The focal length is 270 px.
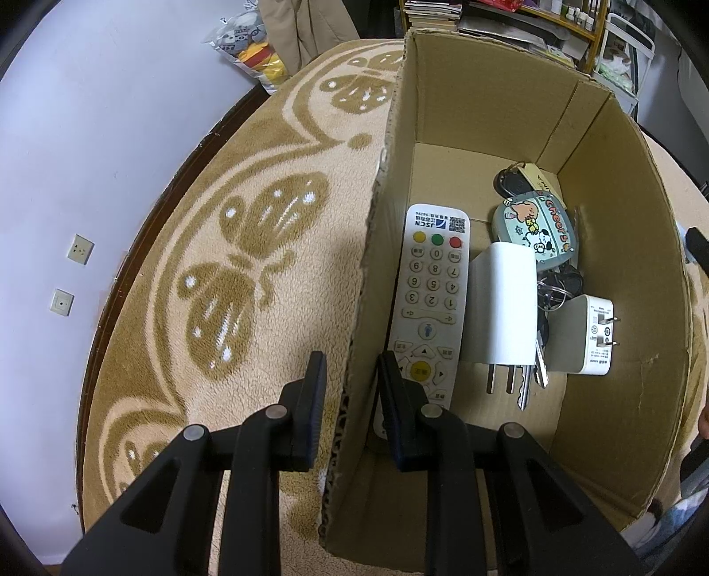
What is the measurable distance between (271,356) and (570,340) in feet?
0.664

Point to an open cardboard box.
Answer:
(621,266)

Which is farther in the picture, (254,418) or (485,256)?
(485,256)

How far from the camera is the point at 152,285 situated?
0.245m

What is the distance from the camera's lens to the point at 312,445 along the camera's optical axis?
2.71 inches

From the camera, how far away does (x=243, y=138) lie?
0.941 ft

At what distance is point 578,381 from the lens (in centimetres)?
13.2

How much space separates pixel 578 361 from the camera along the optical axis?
4.31 inches

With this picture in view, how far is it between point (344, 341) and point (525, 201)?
0.515 feet

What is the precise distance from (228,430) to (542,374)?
0.178 m

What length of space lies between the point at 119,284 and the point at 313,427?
1138mm

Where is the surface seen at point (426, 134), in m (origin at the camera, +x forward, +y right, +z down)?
(0.192, 0.061, -0.127)

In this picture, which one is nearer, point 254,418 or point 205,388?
point 254,418

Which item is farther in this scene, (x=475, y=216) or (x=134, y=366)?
(x=134, y=366)

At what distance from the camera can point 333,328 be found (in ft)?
0.615

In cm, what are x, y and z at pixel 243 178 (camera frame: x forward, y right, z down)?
(25.8, -11.4, -11.8)

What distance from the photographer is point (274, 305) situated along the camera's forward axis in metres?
0.203

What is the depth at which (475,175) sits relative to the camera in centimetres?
18.9

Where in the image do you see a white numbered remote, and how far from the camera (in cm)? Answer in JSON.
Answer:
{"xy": [432, 306], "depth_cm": 15.4}
